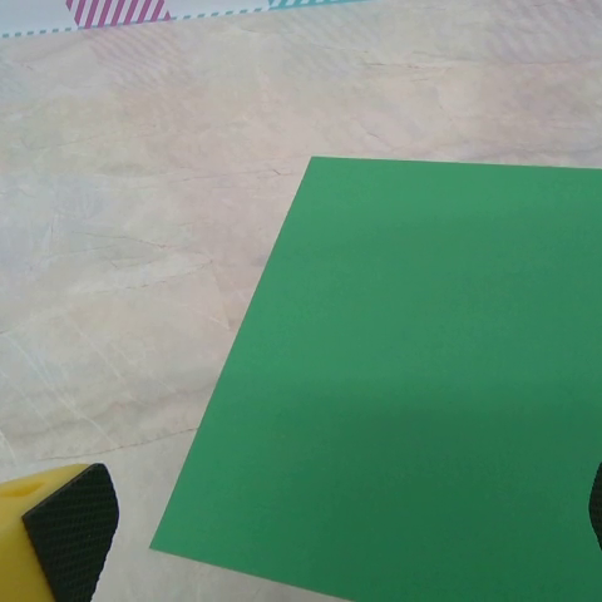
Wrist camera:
> how far left-right is the green sheet near [467, 332] relative to the hand
Measure in centimeters.
Right by 4 centimetres
> What's the depth of the green sheet near [467, 332] in this frame (centimeters)?
18 centimetres
